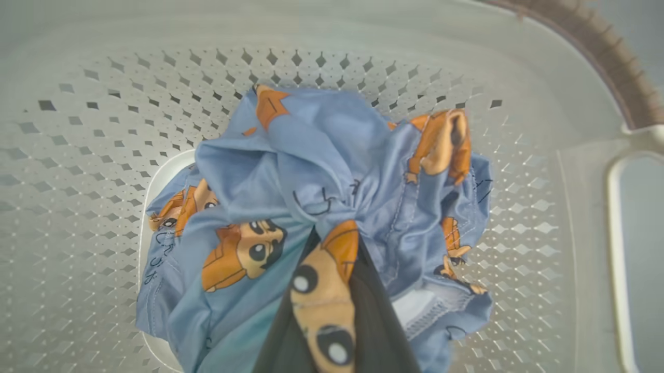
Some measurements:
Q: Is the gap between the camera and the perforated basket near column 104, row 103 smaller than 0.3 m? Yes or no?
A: Yes.
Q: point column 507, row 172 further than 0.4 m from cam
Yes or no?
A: No.
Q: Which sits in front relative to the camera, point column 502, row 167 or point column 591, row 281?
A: Point column 591, row 281.
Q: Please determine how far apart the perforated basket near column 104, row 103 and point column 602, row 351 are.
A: 0.283 m.
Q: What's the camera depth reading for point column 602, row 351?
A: 0.116 m.
